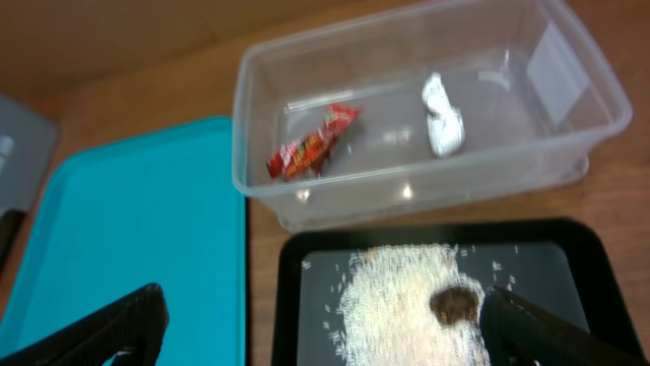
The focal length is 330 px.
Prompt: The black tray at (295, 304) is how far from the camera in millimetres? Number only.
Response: 326

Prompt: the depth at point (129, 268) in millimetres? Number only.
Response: 393

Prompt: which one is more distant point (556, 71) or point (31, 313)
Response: point (31, 313)

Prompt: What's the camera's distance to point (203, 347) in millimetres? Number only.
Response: 331

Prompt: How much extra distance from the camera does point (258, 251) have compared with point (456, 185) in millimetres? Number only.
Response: 54

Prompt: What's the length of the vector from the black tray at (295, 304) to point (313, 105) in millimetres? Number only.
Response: 249

